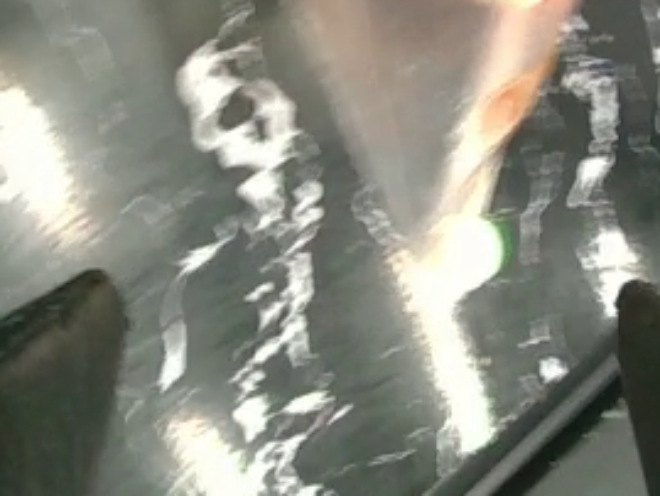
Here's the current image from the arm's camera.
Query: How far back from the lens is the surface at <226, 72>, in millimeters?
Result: About 262 mm
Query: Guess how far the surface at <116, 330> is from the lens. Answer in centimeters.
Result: About 14.3 cm
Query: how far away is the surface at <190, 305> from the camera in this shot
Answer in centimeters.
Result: About 28.2 cm
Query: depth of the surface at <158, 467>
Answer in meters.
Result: About 0.295 m
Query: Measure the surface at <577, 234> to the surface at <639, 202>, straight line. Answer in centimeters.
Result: About 3.8 cm
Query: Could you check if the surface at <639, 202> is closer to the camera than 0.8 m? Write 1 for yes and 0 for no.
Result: 1
